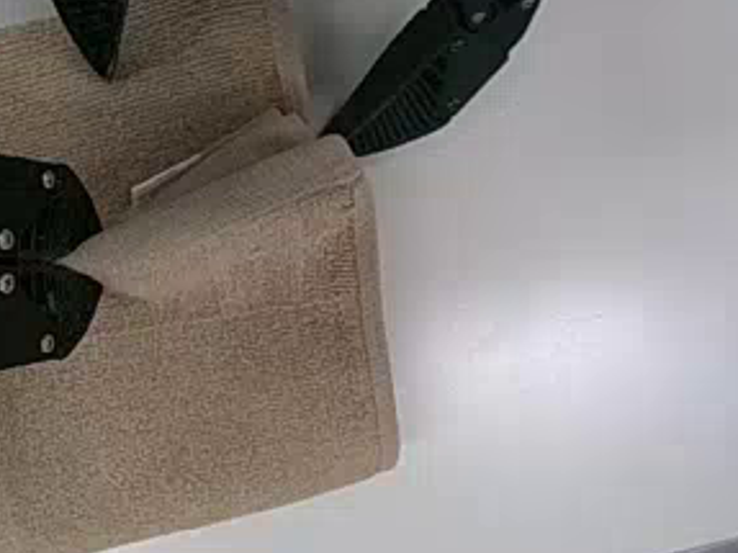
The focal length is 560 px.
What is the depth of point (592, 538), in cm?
36.5
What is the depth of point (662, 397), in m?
0.331
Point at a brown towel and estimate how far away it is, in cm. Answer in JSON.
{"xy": [212, 412], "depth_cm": 23.9}
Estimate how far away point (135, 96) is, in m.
0.223
